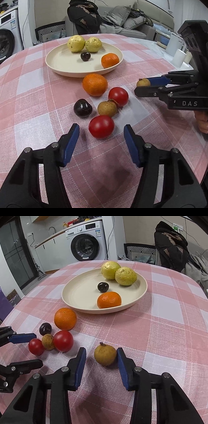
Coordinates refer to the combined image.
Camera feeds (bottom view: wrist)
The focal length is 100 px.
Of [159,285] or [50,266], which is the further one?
[50,266]

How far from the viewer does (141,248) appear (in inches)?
49.73

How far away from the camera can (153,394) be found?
0.083 m

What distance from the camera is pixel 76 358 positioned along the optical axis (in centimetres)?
9.3

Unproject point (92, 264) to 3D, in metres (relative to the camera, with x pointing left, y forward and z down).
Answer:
(0.050, 0.412, -0.267)

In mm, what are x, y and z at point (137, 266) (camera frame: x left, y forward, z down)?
(-134, 338, -217)

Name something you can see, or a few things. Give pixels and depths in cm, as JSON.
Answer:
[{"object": "washing machine", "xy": [88, 243], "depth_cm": 123.0}, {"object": "lone brown longan", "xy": [105, 355], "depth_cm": 10.5}, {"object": "small orange", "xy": [108, 300], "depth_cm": 15.3}, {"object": "cream plate", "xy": [78, 296], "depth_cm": 22.8}]

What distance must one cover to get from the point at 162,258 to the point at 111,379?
1.012 m

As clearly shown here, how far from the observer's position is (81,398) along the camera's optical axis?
92mm

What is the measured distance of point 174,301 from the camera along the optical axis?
18.5 cm

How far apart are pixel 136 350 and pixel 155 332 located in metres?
0.047

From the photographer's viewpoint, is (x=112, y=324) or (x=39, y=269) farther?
(x=39, y=269)

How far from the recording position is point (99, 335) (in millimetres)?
152

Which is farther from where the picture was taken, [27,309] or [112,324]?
[27,309]

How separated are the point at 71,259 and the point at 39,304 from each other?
1.704 metres

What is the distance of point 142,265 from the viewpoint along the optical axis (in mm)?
344

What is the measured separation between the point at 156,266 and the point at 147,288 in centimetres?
23.3

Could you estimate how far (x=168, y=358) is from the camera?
11.1cm
